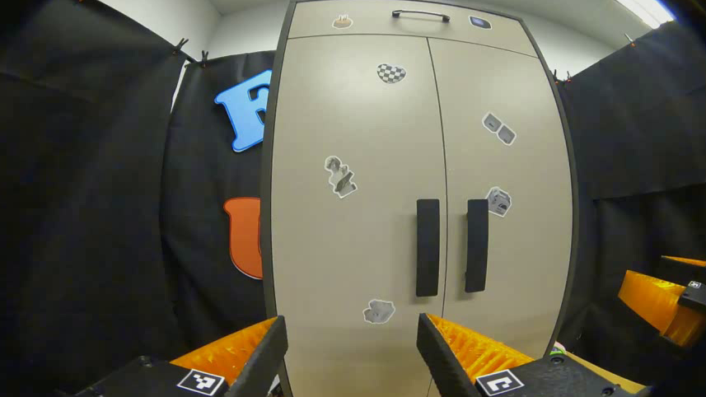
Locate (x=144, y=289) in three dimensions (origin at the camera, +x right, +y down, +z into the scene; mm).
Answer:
(-698, 335, 622)

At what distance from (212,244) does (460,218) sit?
797 millimetres

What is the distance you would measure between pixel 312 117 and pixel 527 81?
0.41 m

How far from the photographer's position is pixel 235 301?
2.588 ft

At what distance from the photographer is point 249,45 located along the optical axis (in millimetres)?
932

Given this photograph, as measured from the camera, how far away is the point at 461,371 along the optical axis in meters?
0.07

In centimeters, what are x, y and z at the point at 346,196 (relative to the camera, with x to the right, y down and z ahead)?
(-0.9, -0.3, 35.5)

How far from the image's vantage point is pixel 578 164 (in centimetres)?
67.0

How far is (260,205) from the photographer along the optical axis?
13.87 inches

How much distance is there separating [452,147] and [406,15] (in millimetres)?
324

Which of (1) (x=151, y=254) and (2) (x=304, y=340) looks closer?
(2) (x=304, y=340)

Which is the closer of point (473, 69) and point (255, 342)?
point (255, 342)

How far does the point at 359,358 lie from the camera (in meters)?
0.34

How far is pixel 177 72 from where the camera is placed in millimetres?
775

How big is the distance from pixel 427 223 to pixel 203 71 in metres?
1.13

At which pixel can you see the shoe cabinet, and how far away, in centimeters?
(362, 251), 34.9 centimeters

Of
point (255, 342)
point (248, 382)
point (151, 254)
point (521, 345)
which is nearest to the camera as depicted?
point (248, 382)

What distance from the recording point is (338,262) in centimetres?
34.8
